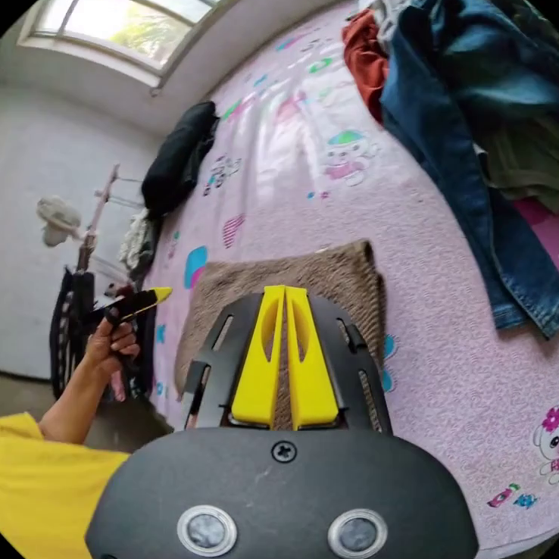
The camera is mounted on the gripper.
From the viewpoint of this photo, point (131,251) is 101.6 centimeters away.
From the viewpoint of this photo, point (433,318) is 21.3 centimeters away.
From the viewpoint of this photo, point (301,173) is 41.4 centimeters away.
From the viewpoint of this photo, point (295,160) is 43.6 centimeters away.
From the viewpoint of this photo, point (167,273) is 80.6 centimeters away.
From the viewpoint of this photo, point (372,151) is 31.6 centimeters away.
